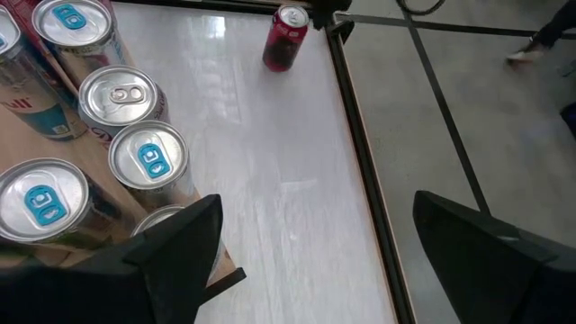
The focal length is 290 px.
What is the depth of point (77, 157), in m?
0.312
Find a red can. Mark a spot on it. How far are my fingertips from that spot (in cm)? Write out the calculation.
Where the fingertips would meet: pixel (315, 210), depth ≈ 10.9 cm
Red can: pixel (289, 30), depth ≈ 50.0 cm
Ahead = object depth − fingertip depth = 50.0 − 10.9 = 39.1 cm
Right of the fingertips ≈ -0.7 cm
Down from the fingertips ≈ -24.3 cm
Distance = √(ahead² + right² + down²) = √(39.1² + (-0.7)² + (-24.3)²) = 46.0 cm
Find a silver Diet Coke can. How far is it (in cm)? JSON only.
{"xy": [148, 158], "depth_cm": 20.1}
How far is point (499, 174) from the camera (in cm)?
182.3
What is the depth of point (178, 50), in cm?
56.1
